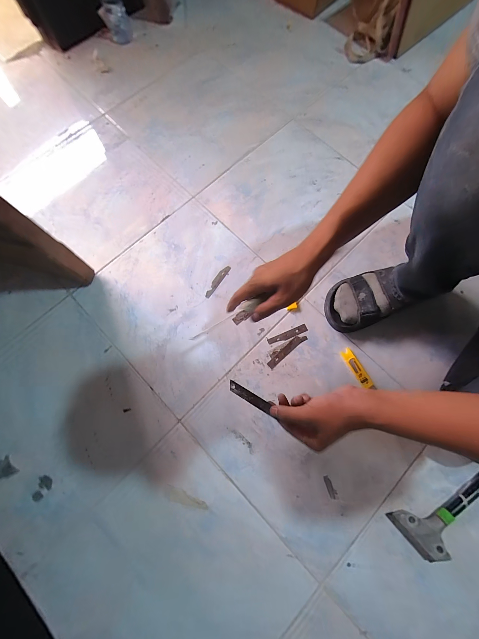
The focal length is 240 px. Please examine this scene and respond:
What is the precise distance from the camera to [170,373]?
0.528m

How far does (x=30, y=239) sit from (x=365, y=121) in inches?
35.43

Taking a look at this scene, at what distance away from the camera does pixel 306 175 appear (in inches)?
25.75

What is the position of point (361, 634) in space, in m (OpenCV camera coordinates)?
(0.212, 0.550, 0.418)

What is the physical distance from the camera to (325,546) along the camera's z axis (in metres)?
0.452

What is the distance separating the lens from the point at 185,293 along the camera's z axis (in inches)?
22.58

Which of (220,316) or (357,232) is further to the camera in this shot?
(220,316)

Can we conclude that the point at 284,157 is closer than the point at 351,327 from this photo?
No

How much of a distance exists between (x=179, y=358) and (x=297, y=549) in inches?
16.95

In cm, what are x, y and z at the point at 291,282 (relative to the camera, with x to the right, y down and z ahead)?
(7.2, -5.2, 33.7)

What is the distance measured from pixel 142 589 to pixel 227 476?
237 mm

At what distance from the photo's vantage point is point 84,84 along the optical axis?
71.7cm

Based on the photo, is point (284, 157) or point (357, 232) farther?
point (284, 157)

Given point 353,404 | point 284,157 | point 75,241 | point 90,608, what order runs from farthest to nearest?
1. point 284,157
2. point 75,241
3. point 90,608
4. point 353,404

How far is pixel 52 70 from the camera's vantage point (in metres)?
0.707

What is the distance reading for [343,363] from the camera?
1.751ft

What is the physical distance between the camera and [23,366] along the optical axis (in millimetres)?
529

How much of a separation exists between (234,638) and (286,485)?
0.849ft

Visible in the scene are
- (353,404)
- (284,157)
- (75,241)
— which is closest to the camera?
(353,404)

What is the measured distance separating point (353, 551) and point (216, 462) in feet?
0.994

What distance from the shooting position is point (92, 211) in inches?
24.31

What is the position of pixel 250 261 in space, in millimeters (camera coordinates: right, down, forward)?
(27, -144, 591)

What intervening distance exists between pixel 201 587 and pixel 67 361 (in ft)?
1.688
